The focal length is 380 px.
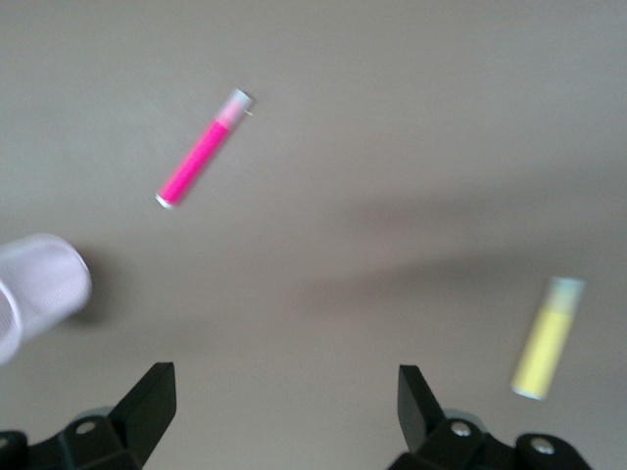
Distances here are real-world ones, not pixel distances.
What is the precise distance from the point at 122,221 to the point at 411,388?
1.149 ft

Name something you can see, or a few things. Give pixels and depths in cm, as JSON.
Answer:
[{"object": "yellow pen", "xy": [548, 337], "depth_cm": 38.7}, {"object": "magenta-pink pen", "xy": [205, 150], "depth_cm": 36.3}, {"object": "holder", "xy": [40, 290], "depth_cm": 33.2}]

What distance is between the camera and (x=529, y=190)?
1.179 ft

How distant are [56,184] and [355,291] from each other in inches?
12.65

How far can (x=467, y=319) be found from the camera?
15.30 inches

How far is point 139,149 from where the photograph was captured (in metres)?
0.37

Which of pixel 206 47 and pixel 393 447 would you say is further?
pixel 393 447

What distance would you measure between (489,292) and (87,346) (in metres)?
0.43

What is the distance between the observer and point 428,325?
392mm

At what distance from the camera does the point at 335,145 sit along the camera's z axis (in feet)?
1.18

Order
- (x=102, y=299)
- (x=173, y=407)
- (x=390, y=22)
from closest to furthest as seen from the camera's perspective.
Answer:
(x=173, y=407) < (x=390, y=22) < (x=102, y=299)

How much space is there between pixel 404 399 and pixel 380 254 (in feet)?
0.80

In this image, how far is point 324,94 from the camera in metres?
0.35

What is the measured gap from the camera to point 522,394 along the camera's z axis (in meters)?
0.40

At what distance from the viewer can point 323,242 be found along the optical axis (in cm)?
37.9

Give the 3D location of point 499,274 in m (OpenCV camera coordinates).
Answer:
(0.183, 0.038, 0.377)

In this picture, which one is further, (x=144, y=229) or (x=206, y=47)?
(x=144, y=229)

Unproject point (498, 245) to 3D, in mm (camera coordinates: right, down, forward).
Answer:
(179, 9, 371)
